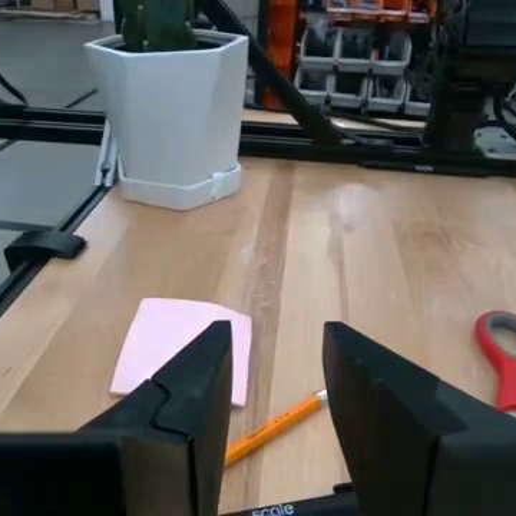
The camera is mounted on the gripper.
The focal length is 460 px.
Which side edge, right or left, would the red handle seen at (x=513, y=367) leave the frame through if it took the longest horizontal path out? Answer: Left
Suppose a hand presses on the camera-view left side of the red handle and shoves it sideways; will the red handle go away from the gripper or toward the gripper? Answer: Away from the gripper
